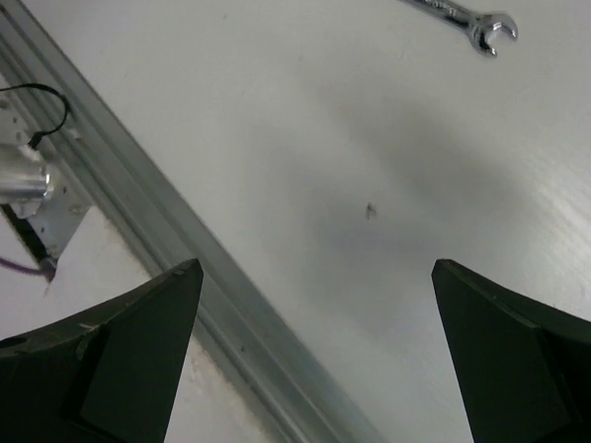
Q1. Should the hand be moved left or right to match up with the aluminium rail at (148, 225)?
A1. left

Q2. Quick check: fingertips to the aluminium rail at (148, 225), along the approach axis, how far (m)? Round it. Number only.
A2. 0.16

